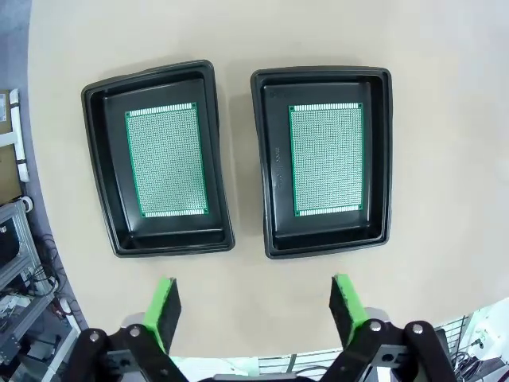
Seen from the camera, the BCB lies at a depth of 29.5 cm.
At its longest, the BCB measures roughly 12.0 cm.
